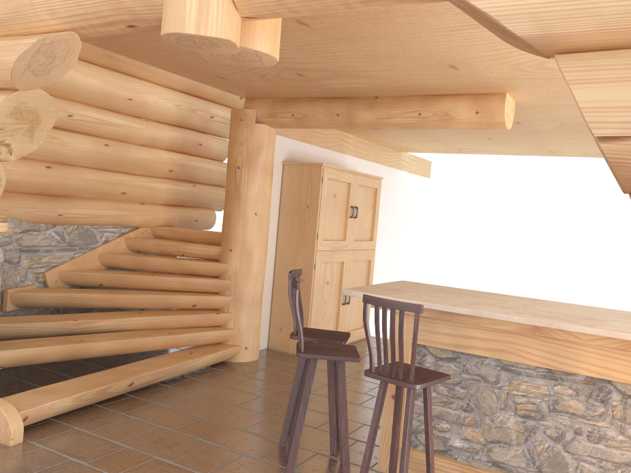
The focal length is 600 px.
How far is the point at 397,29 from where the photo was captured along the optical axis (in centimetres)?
397

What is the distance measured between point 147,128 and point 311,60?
303 cm

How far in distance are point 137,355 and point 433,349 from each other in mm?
4010

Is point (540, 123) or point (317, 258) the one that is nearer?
point (540, 123)

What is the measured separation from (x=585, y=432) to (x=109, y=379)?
3.77 metres

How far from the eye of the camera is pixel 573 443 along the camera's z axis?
3691 mm

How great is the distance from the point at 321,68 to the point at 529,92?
191 cm

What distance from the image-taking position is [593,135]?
2029 millimetres

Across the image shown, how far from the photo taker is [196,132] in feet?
26.5

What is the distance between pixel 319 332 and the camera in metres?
4.71

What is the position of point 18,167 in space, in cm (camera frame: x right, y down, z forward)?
(-288, -67, 589)

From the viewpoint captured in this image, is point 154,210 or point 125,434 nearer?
point 125,434

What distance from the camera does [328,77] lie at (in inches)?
217

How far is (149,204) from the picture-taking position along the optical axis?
24.5ft

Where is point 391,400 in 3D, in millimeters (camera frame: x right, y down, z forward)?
(537, 1152, 4240)

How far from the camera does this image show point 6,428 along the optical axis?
420 centimetres

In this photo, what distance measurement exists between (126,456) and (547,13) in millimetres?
3749

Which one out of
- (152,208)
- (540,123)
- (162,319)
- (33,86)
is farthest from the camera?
(152,208)

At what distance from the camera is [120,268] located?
701cm

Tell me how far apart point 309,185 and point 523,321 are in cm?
421

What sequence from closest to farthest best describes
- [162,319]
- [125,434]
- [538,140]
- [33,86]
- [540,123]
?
[33,86]
[125,434]
[162,319]
[540,123]
[538,140]

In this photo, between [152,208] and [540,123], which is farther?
[152,208]

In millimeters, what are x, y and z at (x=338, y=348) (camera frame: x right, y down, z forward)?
(159, 780, 4214)
